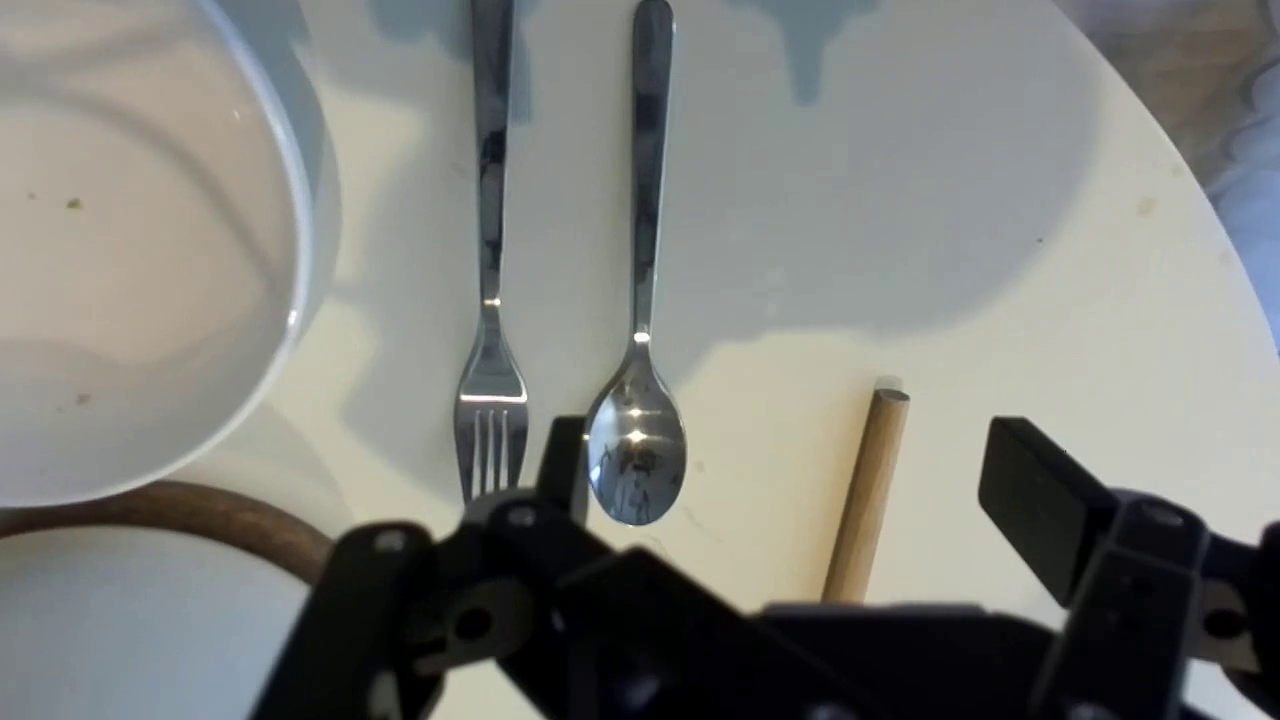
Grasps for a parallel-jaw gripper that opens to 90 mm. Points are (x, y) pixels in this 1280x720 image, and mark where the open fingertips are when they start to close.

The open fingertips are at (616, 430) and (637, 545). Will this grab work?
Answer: No

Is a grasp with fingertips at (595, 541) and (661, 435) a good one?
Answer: No

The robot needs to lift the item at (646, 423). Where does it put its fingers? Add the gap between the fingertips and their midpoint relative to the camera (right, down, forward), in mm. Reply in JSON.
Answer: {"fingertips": [[574, 465], [710, 462]], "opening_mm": 55, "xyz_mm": [-1, 41, 296]}

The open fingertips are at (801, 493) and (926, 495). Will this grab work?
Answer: Yes

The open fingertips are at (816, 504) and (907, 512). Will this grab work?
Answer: Yes

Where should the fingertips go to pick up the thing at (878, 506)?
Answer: [[826, 495], [902, 496]]

